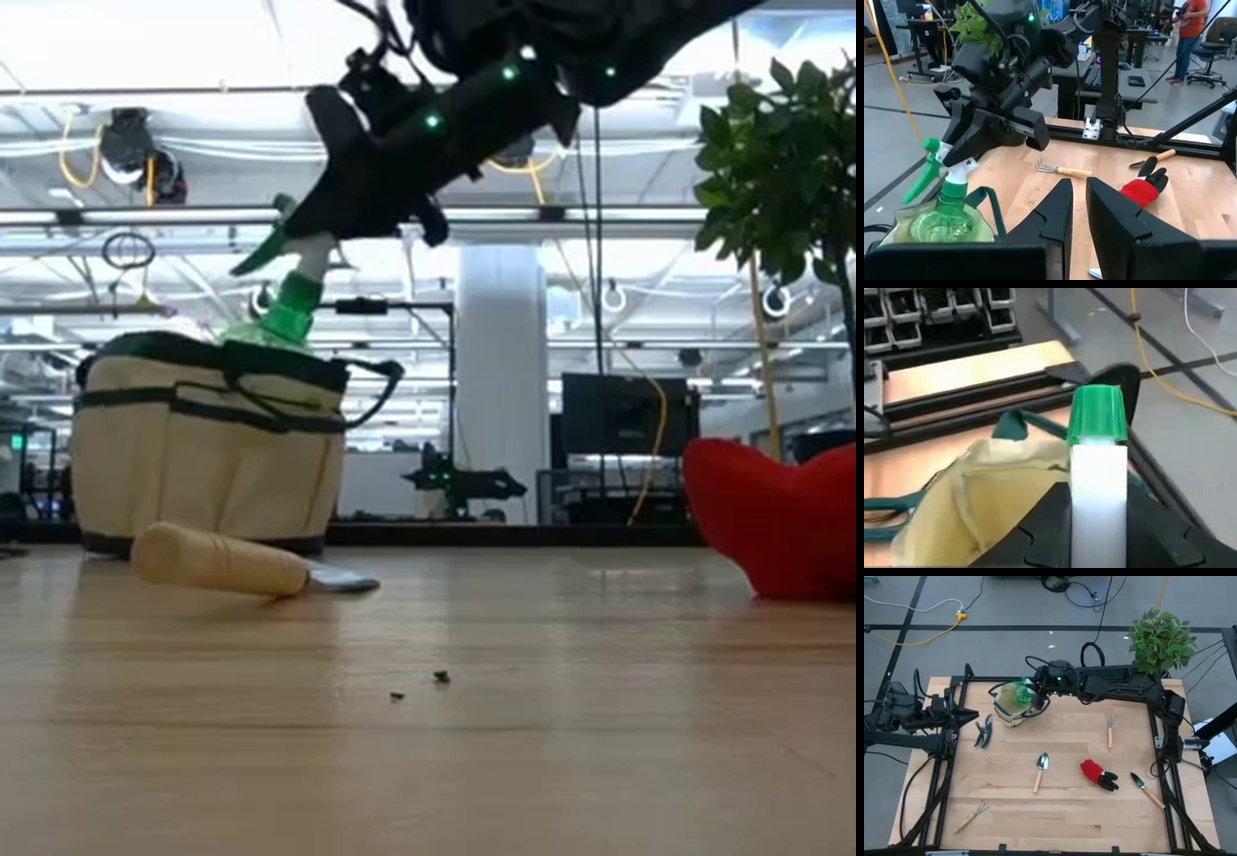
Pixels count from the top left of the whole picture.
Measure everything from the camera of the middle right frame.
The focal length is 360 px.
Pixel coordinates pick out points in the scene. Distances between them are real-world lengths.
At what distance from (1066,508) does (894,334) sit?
2125 mm

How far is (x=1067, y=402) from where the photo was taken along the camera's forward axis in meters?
0.510

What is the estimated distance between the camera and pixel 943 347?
2.002m

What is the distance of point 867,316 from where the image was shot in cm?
186.1

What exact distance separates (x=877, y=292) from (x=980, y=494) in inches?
74.72

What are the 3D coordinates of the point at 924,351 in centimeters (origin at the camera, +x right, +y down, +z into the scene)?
(-69.8, -42.1, 196.9)

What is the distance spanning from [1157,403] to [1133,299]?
1.344 m

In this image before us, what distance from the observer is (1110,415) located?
9.3 centimetres

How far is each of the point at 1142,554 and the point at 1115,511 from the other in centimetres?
1.6

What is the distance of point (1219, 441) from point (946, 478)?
65.59 inches

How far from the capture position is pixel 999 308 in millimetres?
2045

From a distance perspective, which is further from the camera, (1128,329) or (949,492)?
(1128,329)

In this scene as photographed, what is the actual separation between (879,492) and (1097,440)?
0.383m

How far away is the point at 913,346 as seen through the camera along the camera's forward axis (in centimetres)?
198.2

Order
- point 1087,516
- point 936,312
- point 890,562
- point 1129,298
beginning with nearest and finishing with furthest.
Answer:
point 1087,516
point 890,562
point 936,312
point 1129,298

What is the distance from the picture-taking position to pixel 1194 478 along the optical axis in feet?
4.920

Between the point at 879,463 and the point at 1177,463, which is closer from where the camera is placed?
the point at 879,463

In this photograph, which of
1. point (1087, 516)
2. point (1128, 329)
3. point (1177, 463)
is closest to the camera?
point (1087, 516)

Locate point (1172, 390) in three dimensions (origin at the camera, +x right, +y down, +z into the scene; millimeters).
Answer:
(679, -210, 1965)

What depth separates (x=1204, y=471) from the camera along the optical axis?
1.530 metres

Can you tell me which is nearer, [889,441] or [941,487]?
[941,487]

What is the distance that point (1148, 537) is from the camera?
70 mm

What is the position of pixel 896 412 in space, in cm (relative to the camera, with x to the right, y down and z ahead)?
(-21.0, -2.1, 48.1)
